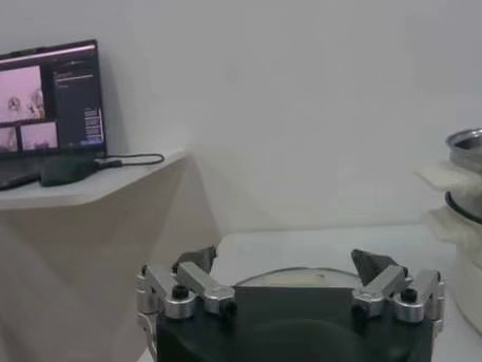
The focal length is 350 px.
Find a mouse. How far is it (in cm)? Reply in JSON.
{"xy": [64, 169], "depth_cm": 54.1}
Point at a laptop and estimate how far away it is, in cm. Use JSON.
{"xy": [34, 87], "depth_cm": 79.7}
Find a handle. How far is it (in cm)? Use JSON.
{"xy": [446, 177], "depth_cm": 36.6}
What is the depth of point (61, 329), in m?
0.981
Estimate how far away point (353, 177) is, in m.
0.736
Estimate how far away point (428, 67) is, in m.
0.672
